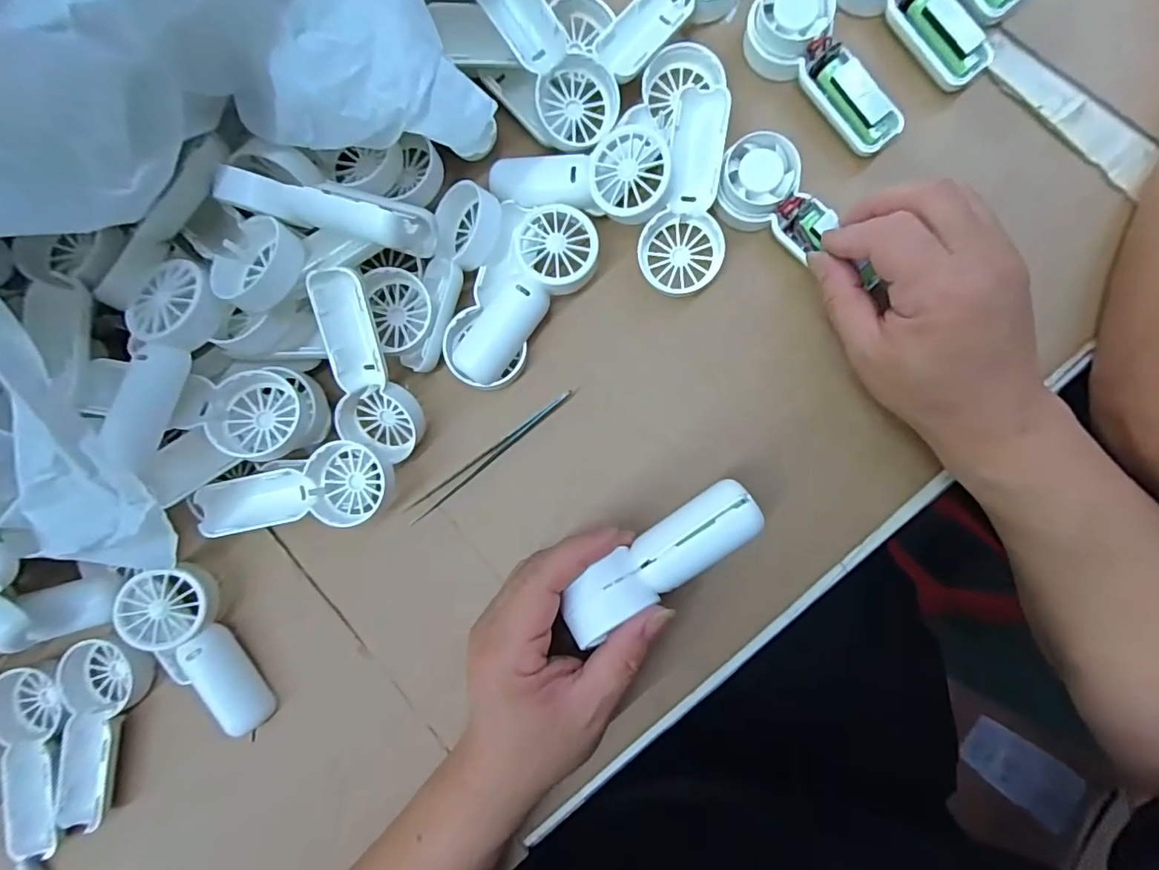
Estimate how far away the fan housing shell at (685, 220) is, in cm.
30.3
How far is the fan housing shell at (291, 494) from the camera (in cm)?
31.2
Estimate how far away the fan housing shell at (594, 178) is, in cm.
30.7
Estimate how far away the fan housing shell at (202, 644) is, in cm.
32.0
